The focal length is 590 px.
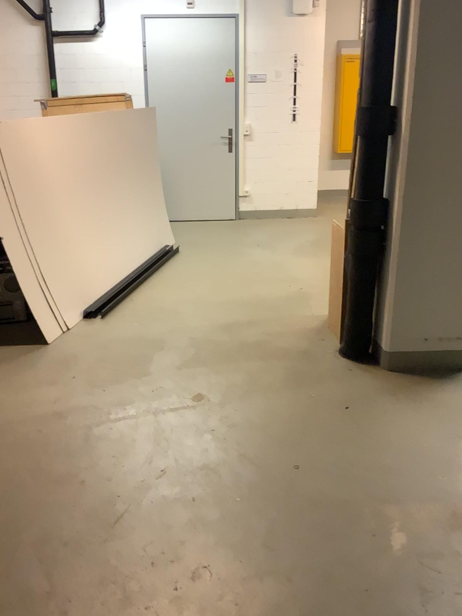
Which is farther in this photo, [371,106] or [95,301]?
[95,301]

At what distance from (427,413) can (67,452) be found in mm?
1719

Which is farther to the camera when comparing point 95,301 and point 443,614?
point 95,301

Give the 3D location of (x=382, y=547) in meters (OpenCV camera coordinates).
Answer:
(0.52, 0.83, 2.09)

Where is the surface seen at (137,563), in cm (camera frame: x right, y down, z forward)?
(-32, 87, 204)

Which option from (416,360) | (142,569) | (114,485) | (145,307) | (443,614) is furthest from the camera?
(145,307)

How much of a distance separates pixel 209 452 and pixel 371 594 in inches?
37.7

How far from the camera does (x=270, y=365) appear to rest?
3476mm

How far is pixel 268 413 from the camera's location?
2.96 m

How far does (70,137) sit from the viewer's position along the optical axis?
4494 mm

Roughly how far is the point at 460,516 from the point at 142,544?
1166 mm

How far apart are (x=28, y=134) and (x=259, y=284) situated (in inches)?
82.4

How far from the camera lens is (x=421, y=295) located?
3.27 meters

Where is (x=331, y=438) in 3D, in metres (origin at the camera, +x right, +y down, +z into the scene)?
(0.46, 0.60, 2.75)

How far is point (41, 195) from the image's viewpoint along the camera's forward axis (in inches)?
160

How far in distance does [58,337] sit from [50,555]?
6.50 feet

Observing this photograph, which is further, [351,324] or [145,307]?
[145,307]

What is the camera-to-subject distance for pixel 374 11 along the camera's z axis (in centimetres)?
282

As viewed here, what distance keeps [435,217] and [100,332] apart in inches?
87.0

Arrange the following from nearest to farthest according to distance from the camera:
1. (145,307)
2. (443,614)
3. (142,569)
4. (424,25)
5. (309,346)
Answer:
(443,614), (142,569), (424,25), (309,346), (145,307)

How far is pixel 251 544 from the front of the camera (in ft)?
6.93

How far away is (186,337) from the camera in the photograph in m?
3.86

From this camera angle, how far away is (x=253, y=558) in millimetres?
2050
